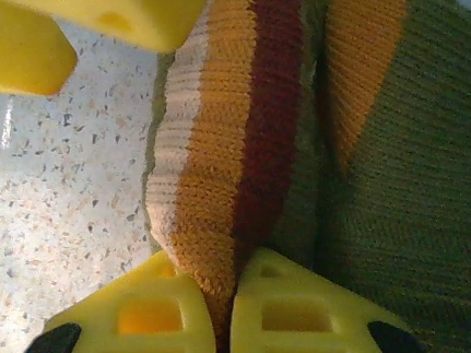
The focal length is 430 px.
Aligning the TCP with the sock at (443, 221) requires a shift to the right.
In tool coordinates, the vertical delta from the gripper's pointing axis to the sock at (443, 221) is 1.4 centimeters up.
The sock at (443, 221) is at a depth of 8.8 centimeters.
